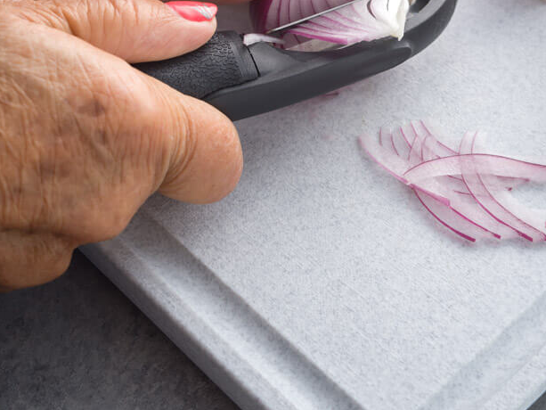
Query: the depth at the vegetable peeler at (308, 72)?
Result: approx. 425 mm
